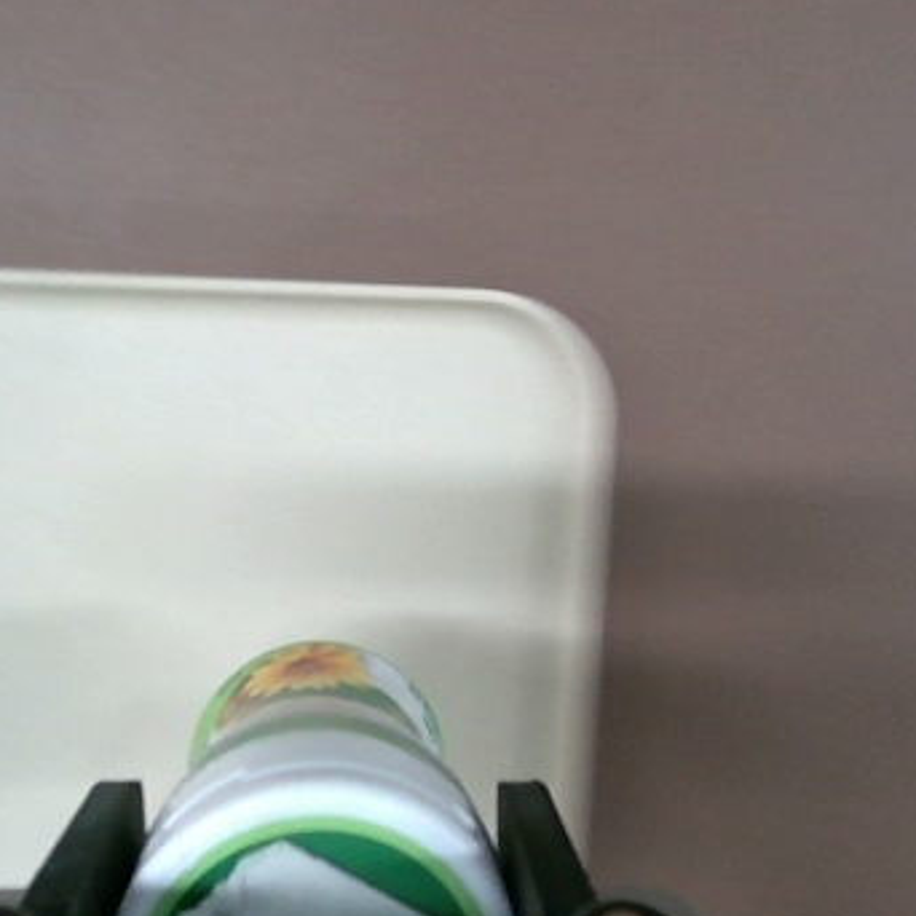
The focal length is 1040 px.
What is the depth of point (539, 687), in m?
0.302
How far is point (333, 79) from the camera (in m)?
0.280
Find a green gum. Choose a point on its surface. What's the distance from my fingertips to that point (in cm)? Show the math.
Where the fingertips would meet: at (325, 816), depth ≈ 15.5 cm
Green gum: at (306, 893), depth ≈ 13.1 cm
Forward = object depth - fingertip depth = 13.1 - 15.5 = -2.4 cm
Right of the fingertips ≈ -0.1 cm
Down from the fingertips ≈ 0.1 cm
Total distance = sqrt(forward^2 + right^2 + down^2) = sqrt((-2.4)^2 + (-0.1)^2 + 0.1^2) = 2.4 cm
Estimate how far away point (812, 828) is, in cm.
31.3
